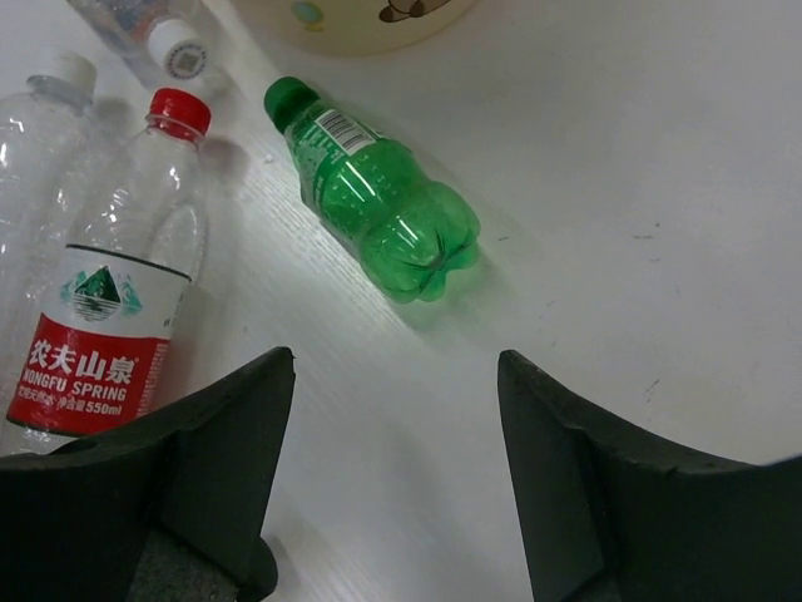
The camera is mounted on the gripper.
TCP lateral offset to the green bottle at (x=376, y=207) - 1.2 centimeters to the left
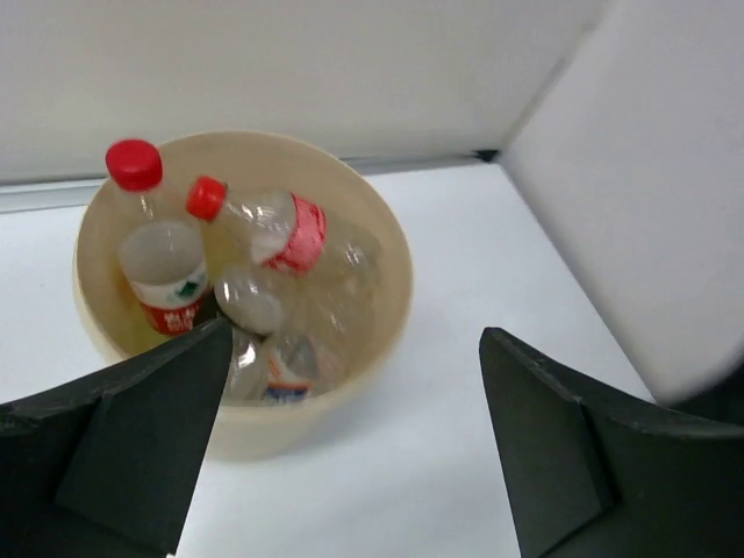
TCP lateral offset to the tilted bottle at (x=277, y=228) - 6.5 centimeters to the left
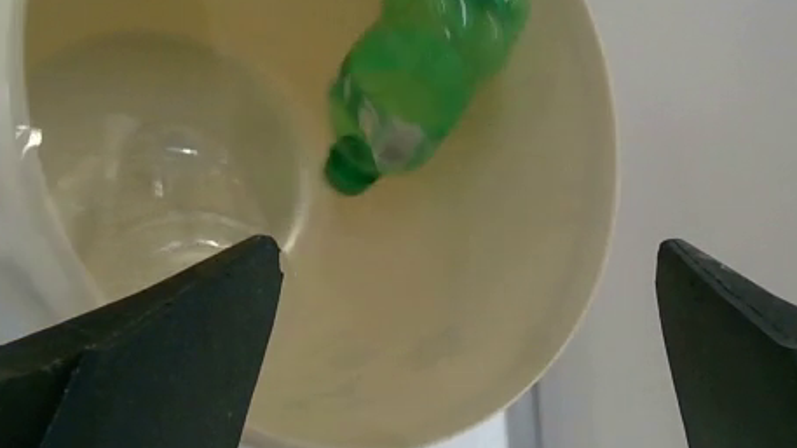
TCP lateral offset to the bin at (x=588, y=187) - 5.0 centimeters to the right
